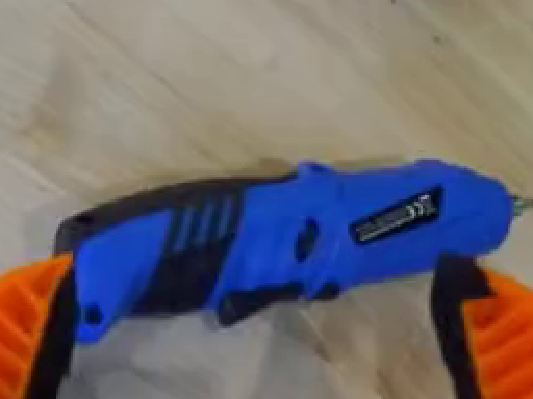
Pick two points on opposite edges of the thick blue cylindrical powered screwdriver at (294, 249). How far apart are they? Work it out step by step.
True size ≈ 4.6 cm
Endpoints: (282, 177), (302, 298)
Apparent size = √((302 - 282)² + (298 - 177)²) = 123 px
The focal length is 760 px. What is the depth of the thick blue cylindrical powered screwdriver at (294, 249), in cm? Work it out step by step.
Depth = focal length · true size / apparent size = 760 · 4.6 / 123 = 28.4 cm
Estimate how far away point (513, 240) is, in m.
0.384
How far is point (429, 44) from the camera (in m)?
0.384
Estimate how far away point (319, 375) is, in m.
0.318
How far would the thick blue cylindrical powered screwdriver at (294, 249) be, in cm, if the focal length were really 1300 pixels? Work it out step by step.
Depth = focal length · true size / apparent size = 1300 · 4.6 / 123 = 48.6 cm
